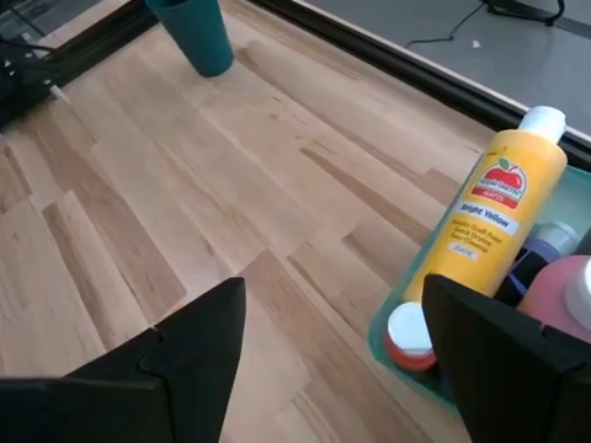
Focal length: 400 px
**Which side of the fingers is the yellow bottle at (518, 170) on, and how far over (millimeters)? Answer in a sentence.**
I need to move sideways to line up with the yellow bottle at (518, 170), and the move is 124mm right.

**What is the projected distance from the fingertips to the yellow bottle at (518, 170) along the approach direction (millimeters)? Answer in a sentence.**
For the fingertips to be even with the yellow bottle at (518, 170), the arm must advance 149mm.

